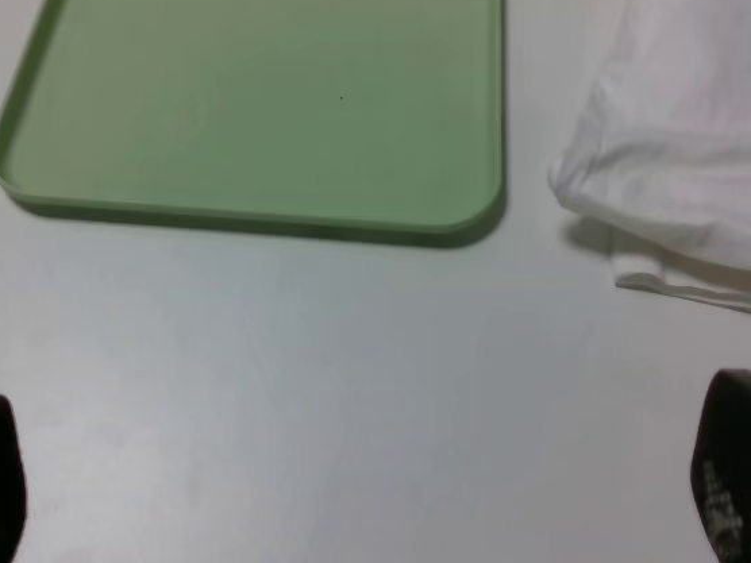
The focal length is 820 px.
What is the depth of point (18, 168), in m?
0.424
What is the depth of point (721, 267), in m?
0.387
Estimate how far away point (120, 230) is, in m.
0.407
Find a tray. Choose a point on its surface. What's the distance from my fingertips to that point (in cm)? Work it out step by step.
Where the fingertips would meet: at (349, 444), depth ≈ 12.4 cm
Tray: at (250, 62), depth ≈ 45.9 cm
Ahead = object depth - fingertip depth = 45.9 - 12.4 = 33.5 cm
Right of the fingertips ≈ -4.6 cm
Down from the fingertips ≈ -13.2 cm
Total distance = sqrt(ahead^2 + right^2 + down^2) = sqrt(33.5^2 + (-4.6)^2 + (-13.2)^2) = 36.3 cm
